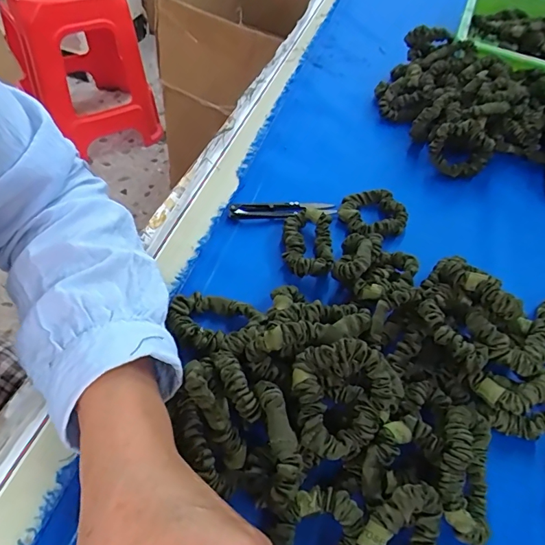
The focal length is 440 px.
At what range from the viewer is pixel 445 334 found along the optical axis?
294mm

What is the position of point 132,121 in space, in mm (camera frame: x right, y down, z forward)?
(-470, -504, 1462)

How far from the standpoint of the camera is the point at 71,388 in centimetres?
23.0

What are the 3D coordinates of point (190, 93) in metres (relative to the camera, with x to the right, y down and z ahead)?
(-0.189, -0.412, 1.008)

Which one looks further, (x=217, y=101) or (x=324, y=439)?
(x=217, y=101)

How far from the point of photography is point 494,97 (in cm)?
46.8

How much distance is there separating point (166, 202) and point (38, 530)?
270 millimetres

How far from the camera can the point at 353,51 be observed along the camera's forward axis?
25.53 inches

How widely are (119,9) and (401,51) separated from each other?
3.194 ft

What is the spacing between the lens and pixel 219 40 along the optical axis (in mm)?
875

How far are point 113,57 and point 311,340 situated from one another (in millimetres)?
1585

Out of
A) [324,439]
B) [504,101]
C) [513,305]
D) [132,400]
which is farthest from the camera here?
[504,101]

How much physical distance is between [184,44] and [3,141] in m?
0.78

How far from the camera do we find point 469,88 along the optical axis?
0.50 m

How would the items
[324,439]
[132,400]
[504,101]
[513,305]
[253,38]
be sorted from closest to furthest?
1. [132,400]
2. [324,439]
3. [513,305]
4. [504,101]
5. [253,38]

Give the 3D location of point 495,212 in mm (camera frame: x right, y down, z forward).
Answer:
(242, -65, 475)

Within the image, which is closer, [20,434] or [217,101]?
[20,434]

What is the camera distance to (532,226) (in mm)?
473

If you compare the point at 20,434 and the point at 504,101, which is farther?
the point at 504,101

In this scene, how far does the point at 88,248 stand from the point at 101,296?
36 millimetres

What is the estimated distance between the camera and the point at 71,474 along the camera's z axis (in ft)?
0.84

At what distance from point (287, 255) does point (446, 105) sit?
0.882 ft

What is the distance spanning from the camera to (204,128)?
1.06 m
